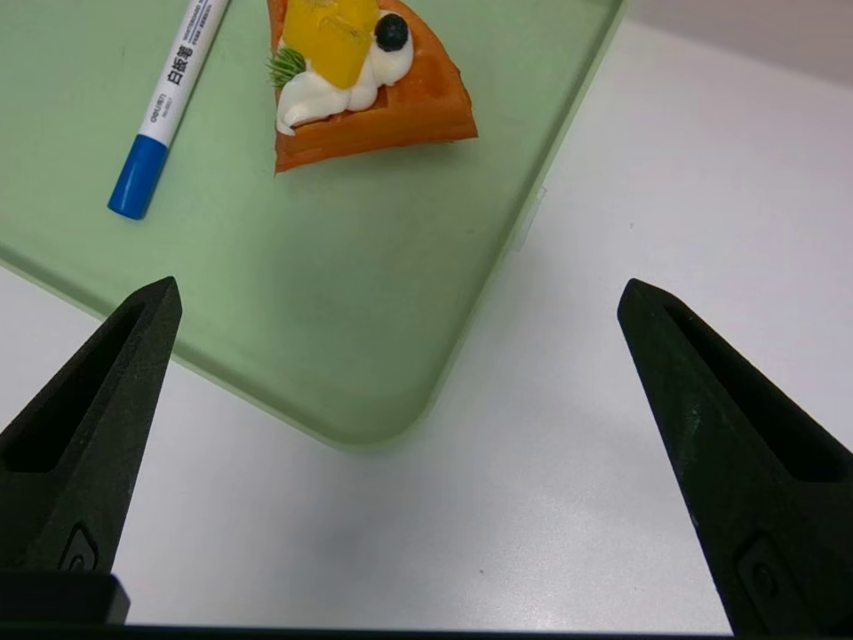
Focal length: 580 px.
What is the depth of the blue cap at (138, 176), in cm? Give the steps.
True span ≈ 3.9 cm
Edge pixels: (123, 215), (154, 139)
Apparent span = √((154 − 123)² + (215 − 139)²) = 82 px
Depth = focal length × true span ÷ apparent span = 580 × 3.9 ÷ 82 = 27.6 cm
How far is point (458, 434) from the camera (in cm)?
24.4
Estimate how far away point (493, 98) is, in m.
0.259
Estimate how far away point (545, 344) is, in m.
0.243
